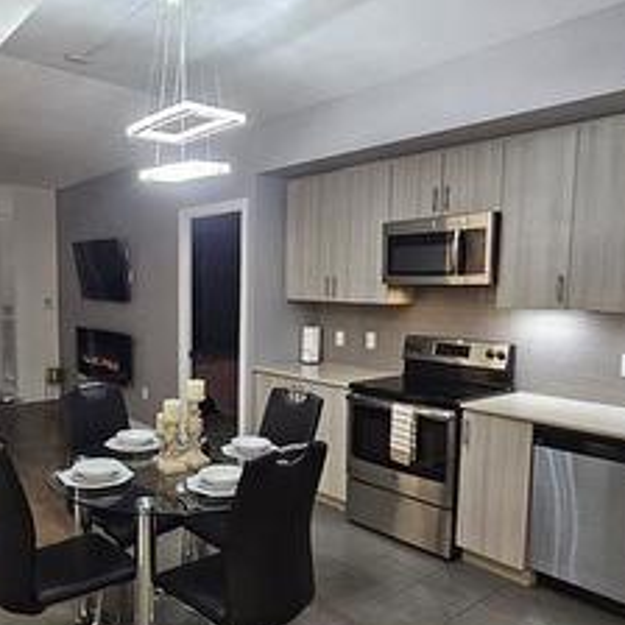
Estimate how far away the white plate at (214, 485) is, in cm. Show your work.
Opposite edges: (185, 482), (239, 482)
Physical size: about 20.3 cm
Size in the image = 239 - 185 = 54 px
Focal length: about 580 px
Distance = focal length * physical size / size in the image = 580 * 20.3 / 54 = 218.0 cm
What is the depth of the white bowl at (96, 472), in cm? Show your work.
Opposite edges: (70, 471), (129, 471)
Physical size: about 23.4 cm
Size in the image = 129 - 70 = 59 px
Distance = focal length * physical size / size in the image = 580 * 23.4 / 59 = 230.0 cm
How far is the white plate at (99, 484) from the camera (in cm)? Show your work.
Opposite edges: (59, 482), (133, 475)
Physical size: about 28.2 cm
Size in the image = sqrt((133 - 59)^2 + (482 - 475)^2) = 74 px
Distance = focal length * physical size / size in the image = 580 * 28.2 / 74 = 221.0 cm
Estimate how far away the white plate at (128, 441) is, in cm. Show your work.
Opposite edges: (105, 446), (158, 436)
Physical size: about 24.7 cm
Size in the image = sqrt((158 - 105)^2 + (446 - 436)^2) = 54 px
Distance = focal length * physical size / size in the image = 580 * 24.7 / 54 = 265.3 cm
